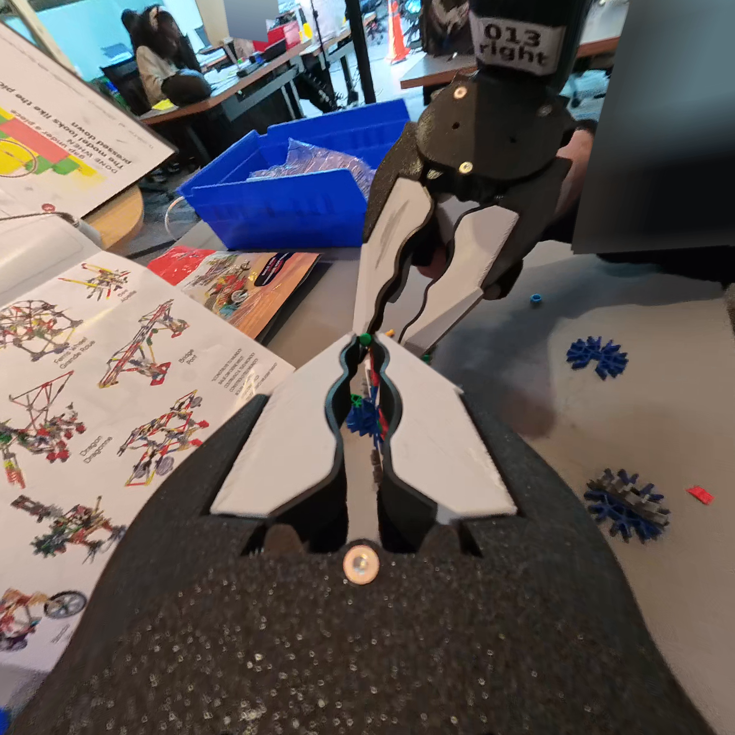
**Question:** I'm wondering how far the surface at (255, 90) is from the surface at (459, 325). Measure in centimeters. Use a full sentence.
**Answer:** The actual distance between the surface at (459, 325) and the surface at (255, 90) is close to 261.2 cm.

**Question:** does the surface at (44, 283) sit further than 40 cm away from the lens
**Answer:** No.

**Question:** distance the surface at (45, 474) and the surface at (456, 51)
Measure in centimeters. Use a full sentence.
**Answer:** As the crow flies, the surface at (45, 474) to the surface at (456, 51) is 186.6 cm.

